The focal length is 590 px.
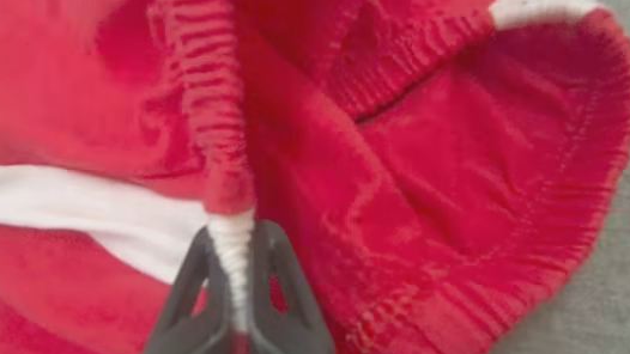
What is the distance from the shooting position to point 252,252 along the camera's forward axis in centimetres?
9.4

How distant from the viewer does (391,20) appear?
0.483ft

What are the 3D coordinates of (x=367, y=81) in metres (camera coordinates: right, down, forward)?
(0.013, -0.023, 0.149)

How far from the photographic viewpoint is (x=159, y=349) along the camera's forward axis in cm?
7.5

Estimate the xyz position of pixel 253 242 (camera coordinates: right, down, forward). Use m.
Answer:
(-0.010, 0.011, 0.096)

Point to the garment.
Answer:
(67,60)

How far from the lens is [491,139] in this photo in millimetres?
147

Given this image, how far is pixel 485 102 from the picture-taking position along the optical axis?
14.8 centimetres

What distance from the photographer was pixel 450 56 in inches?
5.80

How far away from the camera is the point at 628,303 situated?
0.117m

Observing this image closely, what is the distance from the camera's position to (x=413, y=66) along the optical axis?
14.6 cm

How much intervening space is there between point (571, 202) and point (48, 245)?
4.86 inches
